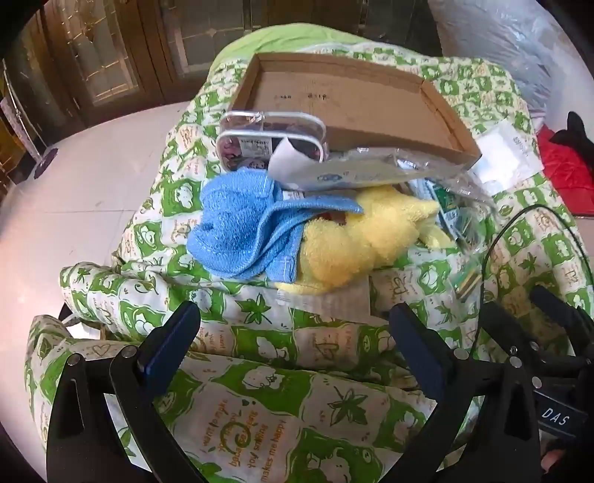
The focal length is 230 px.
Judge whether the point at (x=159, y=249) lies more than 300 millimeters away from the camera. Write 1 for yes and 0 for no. 0
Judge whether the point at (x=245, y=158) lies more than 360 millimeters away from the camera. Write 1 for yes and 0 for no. 0
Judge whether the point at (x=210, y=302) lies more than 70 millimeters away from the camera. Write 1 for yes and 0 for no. 1
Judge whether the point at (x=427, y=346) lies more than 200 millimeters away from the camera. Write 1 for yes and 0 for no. 0
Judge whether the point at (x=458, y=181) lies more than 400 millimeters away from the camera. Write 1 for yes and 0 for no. 0
